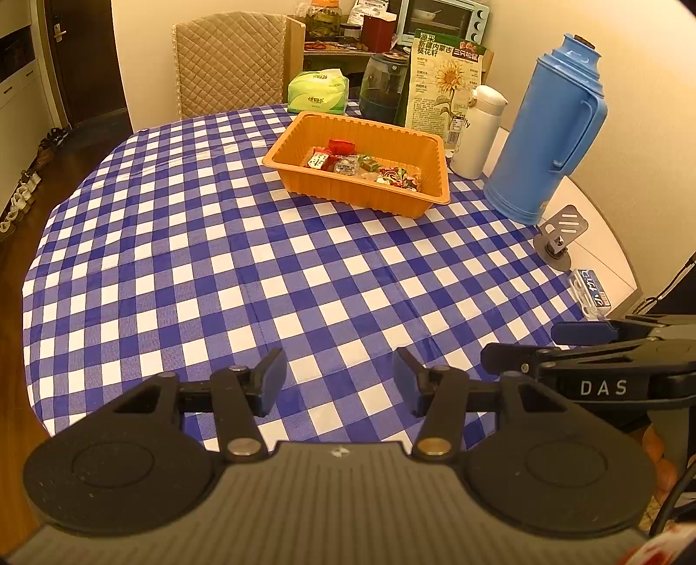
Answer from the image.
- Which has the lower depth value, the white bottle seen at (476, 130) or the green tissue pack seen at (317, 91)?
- Looks like the white bottle.
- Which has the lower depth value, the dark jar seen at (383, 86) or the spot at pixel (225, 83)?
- Looks like the dark jar seen at (383, 86).
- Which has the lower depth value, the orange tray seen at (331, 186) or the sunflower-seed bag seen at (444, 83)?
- Looks like the orange tray.
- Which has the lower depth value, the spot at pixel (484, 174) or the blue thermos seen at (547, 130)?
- Looks like the blue thermos seen at (547, 130).
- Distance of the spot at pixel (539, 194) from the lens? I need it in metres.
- Roughly 0.475 metres from the viewpoint.
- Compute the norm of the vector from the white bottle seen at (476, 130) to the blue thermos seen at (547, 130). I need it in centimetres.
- 14.3 centimetres
